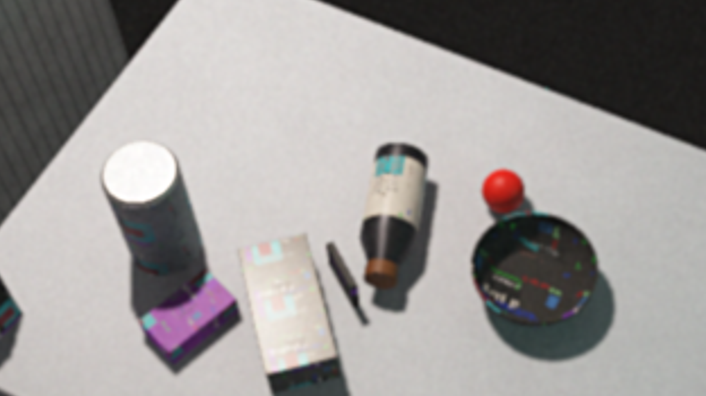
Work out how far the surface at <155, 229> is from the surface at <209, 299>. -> 7.9 centimeters
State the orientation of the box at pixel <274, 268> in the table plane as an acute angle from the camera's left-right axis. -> 77 degrees
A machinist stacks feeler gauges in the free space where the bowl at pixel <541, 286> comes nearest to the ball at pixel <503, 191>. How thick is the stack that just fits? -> 1.9 centimeters
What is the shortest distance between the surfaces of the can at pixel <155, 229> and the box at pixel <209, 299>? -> 2.2 centimeters
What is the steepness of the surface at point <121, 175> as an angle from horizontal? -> 0 degrees
